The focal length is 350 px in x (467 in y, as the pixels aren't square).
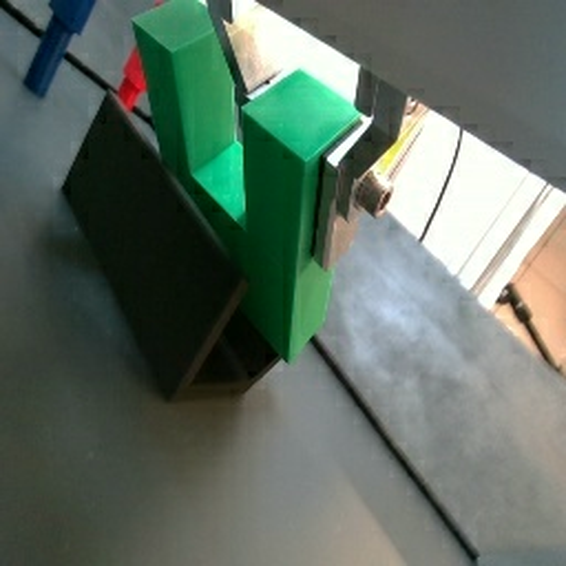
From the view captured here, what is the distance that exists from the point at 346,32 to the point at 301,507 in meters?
0.14

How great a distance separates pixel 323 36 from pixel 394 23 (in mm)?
17

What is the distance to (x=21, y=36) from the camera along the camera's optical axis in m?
0.33

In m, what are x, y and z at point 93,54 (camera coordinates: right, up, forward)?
(-0.226, 0.216, 0.426)

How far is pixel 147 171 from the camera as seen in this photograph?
6.17 inches

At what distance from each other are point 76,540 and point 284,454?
0.11 metres

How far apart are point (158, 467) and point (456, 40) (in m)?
0.12

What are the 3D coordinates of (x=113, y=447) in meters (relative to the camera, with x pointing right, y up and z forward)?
(-0.050, -0.037, 0.105)

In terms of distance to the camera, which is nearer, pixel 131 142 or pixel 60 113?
pixel 131 142

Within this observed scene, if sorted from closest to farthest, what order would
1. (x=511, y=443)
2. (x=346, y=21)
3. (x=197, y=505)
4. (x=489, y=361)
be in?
(x=346, y=21), (x=197, y=505), (x=511, y=443), (x=489, y=361)

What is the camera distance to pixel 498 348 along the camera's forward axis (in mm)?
381

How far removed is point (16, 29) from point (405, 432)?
0.47 m

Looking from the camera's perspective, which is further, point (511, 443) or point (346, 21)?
point (511, 443)

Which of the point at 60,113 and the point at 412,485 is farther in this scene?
the point at 412,485

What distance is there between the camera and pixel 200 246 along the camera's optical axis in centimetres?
13.8

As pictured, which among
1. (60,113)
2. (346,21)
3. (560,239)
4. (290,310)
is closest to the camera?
(346,21)

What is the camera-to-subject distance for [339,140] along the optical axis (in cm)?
11.0

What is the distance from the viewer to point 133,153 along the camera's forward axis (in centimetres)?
16.2

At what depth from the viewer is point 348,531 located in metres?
0.17

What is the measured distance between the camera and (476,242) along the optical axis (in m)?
0.48

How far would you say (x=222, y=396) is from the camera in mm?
169

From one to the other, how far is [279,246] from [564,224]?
575.4cm

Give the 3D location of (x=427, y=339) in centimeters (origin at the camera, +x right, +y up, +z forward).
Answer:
(16.4, -4.4, 37.3)
